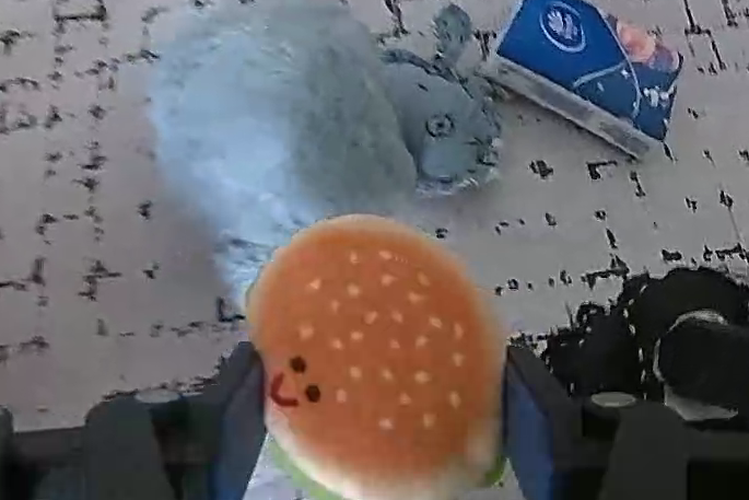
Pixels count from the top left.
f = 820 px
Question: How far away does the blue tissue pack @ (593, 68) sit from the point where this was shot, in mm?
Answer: about 295 mm

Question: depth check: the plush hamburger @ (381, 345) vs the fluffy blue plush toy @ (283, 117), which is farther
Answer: the fluffy blue plush toy

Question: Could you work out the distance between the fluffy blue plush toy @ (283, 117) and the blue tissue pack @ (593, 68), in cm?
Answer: about 13.6 cm

